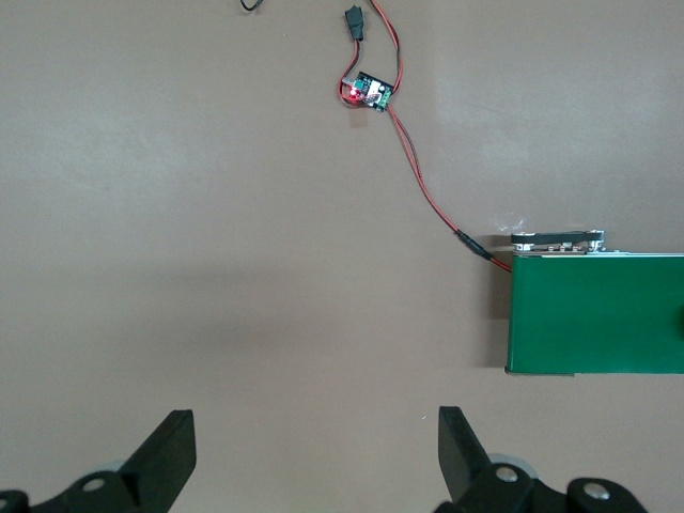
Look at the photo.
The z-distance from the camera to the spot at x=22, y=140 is 57.3 cm.
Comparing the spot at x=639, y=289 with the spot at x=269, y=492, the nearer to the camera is the spot at x=639, y=289.
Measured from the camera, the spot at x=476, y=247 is 56.2 cm away.
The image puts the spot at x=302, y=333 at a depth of 59.7 cm.
